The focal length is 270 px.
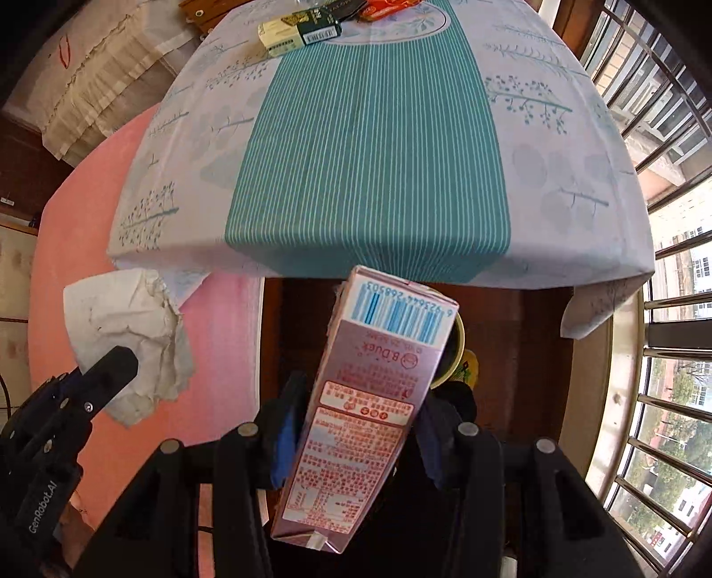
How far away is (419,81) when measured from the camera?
19.0cm

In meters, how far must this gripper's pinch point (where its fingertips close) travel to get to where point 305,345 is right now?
0.764

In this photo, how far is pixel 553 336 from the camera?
749mm

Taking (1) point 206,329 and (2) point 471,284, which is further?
(1) point 206,329

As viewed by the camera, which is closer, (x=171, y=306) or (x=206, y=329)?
(x=171, y=306)

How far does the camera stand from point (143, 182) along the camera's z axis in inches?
9.67

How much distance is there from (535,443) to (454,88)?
0.280 metres

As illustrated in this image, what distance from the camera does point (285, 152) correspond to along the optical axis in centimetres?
20.7

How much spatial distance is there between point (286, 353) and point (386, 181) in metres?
0.765

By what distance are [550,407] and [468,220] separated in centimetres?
92.1

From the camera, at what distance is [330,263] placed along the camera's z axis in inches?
9.51

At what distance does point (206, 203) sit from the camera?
21.9 centimetres

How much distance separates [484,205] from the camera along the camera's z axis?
17.6 centimetres

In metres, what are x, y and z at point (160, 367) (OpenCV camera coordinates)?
(-0.107, 0.033, 0.117)

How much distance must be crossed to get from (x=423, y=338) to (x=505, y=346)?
84.1 cm

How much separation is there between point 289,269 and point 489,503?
0.265m

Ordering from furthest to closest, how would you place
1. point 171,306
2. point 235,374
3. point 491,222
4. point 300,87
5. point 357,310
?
point 235,374, point 300,87, point 491,222, point 171,306, point 357,310

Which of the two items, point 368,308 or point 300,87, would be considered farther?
point 300,87

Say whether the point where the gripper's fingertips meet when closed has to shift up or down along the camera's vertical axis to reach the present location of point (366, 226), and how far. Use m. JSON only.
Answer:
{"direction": "up", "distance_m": 0.094}

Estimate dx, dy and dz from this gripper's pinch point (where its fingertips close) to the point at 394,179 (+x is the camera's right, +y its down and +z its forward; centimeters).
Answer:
(2.7, -13.3, 6.0)

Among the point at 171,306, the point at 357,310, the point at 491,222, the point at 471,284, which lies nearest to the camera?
the point at 357,310

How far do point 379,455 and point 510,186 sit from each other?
20.3 cm

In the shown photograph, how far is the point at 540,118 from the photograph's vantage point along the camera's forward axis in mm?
168

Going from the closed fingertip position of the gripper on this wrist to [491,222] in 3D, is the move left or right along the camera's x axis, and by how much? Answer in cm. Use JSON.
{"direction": "right", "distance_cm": 9.6}

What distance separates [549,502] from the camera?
0.042m

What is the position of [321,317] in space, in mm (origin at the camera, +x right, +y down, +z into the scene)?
(-115, 34, 866)

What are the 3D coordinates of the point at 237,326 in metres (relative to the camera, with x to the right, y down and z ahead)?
(-0.231, 0.038, 0.492)
